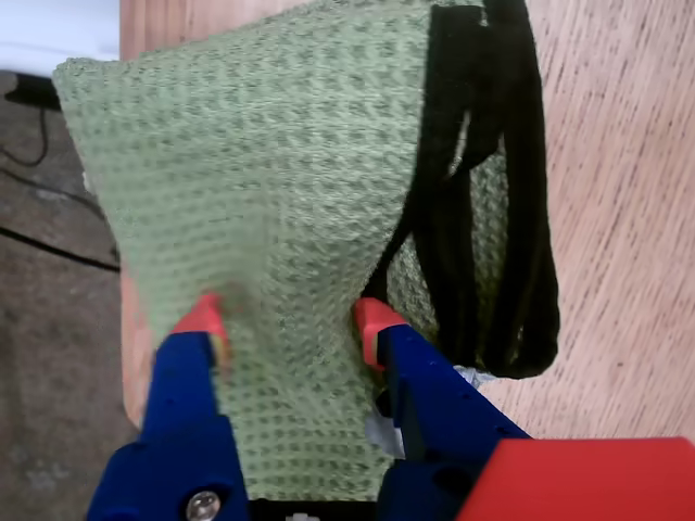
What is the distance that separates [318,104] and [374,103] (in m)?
0.015

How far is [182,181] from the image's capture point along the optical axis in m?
0.200

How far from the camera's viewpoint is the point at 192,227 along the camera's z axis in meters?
0.205

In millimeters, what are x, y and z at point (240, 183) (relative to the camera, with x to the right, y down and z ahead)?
(-37, -21, 201)

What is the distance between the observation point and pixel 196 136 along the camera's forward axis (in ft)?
0.640

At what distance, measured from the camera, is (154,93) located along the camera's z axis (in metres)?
0.192

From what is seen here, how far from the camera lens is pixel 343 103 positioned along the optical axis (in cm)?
19.2

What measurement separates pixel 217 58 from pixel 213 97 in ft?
0.037

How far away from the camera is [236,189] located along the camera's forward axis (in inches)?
7.94

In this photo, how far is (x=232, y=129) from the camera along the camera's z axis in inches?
7.69

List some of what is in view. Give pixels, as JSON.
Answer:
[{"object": "black strap", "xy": [510, 218]}]

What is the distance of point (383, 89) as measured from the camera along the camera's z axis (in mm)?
192

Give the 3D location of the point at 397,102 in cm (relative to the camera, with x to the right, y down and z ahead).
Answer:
(0.7, -4.2, 19.3)

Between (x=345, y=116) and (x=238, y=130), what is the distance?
30 millimetres

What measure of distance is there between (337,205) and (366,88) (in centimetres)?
3.3
